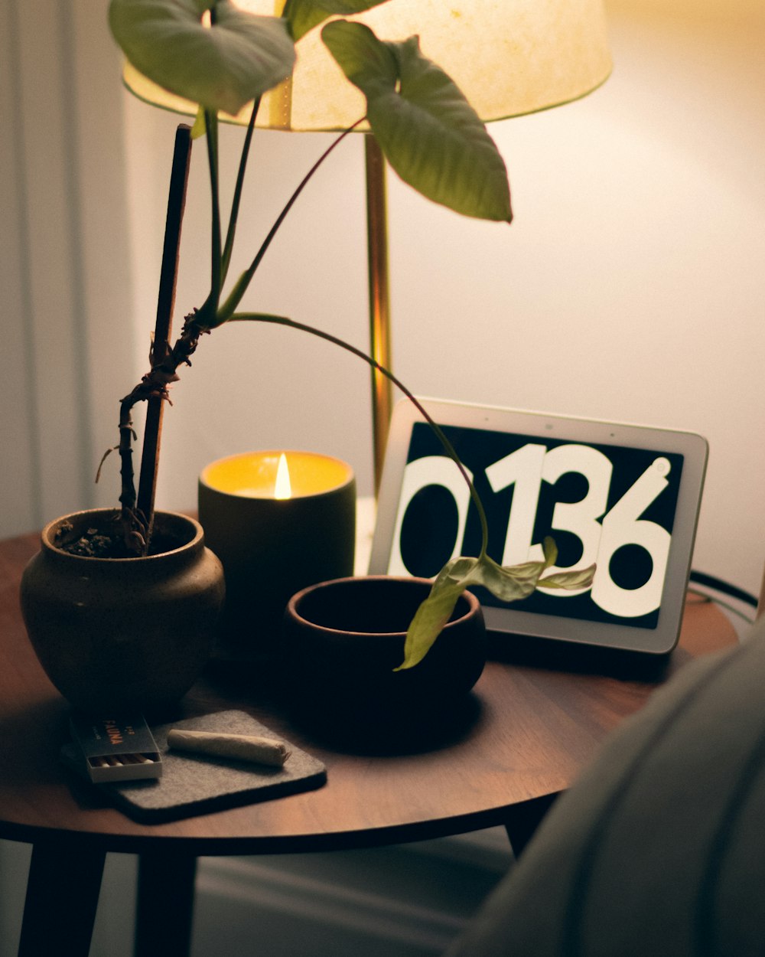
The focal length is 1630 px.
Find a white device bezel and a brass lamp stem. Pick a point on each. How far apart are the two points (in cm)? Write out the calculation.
White device bezel: at (584, 436), depth: about 89.8 cm
Brass lamp stem: at (379, 297), depth: about 98.5 cm
Offset in the image plane: about 14.3 cm
Depth offset = 98.5 - 89.8 = 8.7 cm
Straight-line distance = sqrt(offset in the image plane^2 + depth offset^2) = sqrt(14.3^2 + 8.7^2) = 16.7 cm
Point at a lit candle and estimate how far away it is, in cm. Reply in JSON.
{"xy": [275, 534], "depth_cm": 83.6}
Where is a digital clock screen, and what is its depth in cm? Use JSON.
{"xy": [538, 508], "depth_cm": 89.5}
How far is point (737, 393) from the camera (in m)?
1.097
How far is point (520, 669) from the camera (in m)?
0.846
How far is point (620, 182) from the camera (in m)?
1.083
